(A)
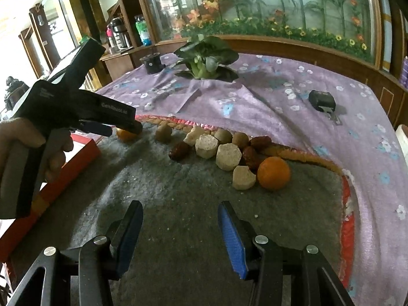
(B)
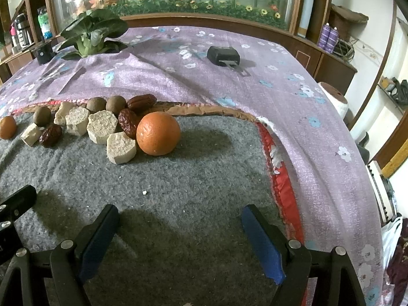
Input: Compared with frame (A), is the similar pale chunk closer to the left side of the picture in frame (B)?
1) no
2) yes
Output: 2
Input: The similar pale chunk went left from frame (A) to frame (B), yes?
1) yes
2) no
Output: 1
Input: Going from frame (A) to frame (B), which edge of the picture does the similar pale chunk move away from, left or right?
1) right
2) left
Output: 1
